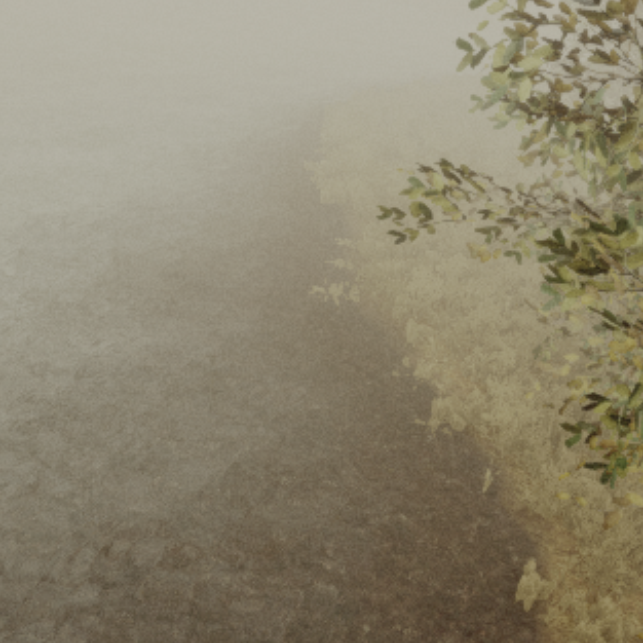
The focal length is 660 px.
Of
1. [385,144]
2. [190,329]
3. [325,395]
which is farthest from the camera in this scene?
[385,144]

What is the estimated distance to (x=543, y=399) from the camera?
25.7ft

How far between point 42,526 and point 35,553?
283 mm

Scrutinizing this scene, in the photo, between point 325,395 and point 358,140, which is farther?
point 358,140

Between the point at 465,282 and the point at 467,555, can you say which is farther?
the point at 465,282

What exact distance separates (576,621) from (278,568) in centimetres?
254

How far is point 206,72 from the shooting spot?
22.5 m

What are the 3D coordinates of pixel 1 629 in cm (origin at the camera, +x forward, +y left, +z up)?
(524, 242, -233)

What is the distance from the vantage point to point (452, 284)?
9353 mm

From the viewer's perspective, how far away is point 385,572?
5.88 m

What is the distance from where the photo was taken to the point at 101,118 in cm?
1676

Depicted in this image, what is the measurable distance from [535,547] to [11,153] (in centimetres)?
1290

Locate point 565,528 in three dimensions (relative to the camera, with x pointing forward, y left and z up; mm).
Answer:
(6428, -2431, -2032)

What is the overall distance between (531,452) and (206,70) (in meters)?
19.8

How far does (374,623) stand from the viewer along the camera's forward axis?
5459 millimetres

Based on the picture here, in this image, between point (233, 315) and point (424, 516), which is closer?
point (424, 516)

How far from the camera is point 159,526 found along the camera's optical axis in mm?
6145

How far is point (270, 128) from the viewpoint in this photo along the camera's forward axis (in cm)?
1731

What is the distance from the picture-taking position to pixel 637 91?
10.1 feet

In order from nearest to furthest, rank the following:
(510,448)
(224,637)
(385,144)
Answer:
1. (224,637)
2. (510,448)
3. (385,144)

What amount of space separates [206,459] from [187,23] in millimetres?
29833

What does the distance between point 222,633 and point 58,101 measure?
52.8ft

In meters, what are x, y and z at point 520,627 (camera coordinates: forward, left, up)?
(5.50, -1.68, -2.55)
